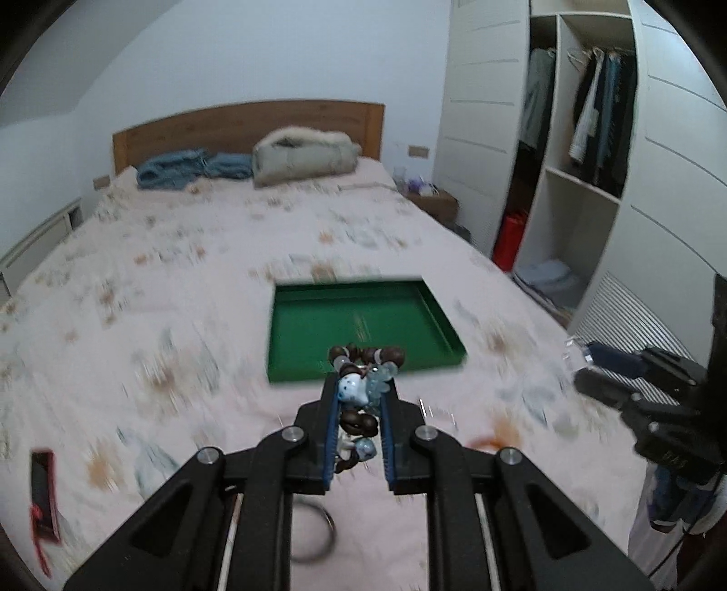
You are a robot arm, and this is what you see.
The range from the camera to the surface at (x=417, y=337) is 47 cm.
The range from the camera to the wardrobe at (x=568, y=159) is 94 cm.
For the surface at (x=334, y=154) versus the green tray at (x=364, y=325), the deeper object is the surface at (x=334, y=154).
